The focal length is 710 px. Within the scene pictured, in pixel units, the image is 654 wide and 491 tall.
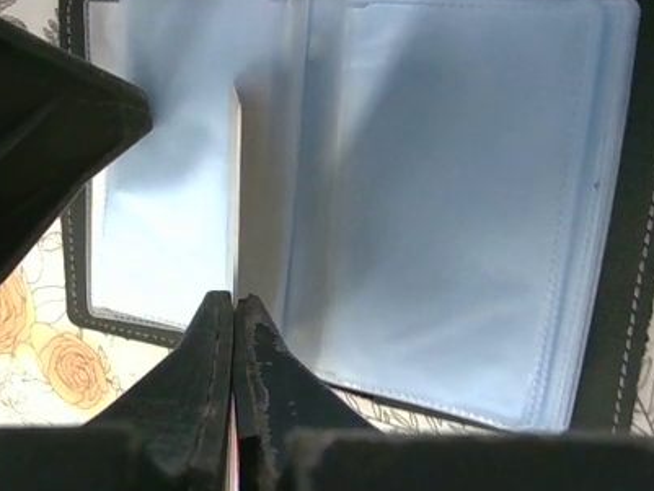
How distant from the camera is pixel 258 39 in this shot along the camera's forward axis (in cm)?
17.0

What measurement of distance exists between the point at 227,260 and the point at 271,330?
6.9cm

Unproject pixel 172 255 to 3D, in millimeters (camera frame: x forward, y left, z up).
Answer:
(194, 43, -3)

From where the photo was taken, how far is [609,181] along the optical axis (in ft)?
0.498

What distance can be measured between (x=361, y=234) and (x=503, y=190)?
0.113 ft

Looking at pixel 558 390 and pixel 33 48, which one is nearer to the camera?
pixel 33 48

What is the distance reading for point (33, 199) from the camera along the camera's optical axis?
0.506 feet

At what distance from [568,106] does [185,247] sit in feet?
0.334

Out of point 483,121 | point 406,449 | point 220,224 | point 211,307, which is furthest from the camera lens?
point 220,224

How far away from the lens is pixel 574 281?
159 millimetres

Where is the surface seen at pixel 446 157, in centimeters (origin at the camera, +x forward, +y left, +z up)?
(16.1, -2.6, 2.0)

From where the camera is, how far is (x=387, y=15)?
15.5 cm

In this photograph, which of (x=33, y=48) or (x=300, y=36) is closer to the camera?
(x=33, y=48)

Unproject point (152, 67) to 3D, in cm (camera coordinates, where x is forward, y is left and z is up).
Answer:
(18.2, 4.6, 4.7)

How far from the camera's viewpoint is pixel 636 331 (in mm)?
160

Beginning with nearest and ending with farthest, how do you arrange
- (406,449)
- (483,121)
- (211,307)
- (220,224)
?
(406,449) → (211,307) → (483,121) → (220,224)

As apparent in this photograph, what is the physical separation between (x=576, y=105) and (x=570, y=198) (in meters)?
0.019

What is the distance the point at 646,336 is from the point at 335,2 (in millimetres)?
99

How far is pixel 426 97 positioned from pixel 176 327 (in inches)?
3.75

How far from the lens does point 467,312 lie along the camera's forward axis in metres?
0.167

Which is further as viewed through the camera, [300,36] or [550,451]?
[300,36]

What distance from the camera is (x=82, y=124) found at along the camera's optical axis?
0.536 feet

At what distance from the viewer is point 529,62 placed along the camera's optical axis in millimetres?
150
